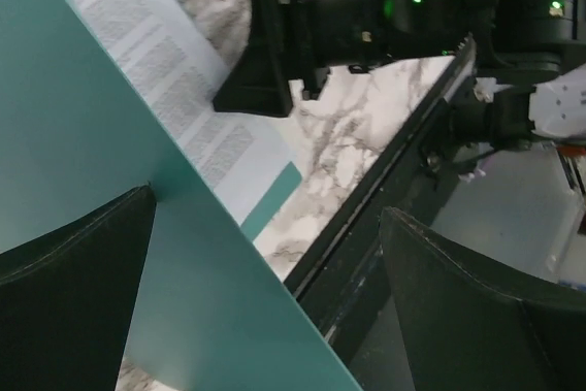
Question: Lateral shift needed to align the end effector with the teal folder at (x=54, y=133)? I need it in centimetres. Round it.
Answer: left by 8 cm

Question: With 1 cm more along my pointing direction, would I still be short of the teal folder at (x=54, y=133)?
Answer: yes

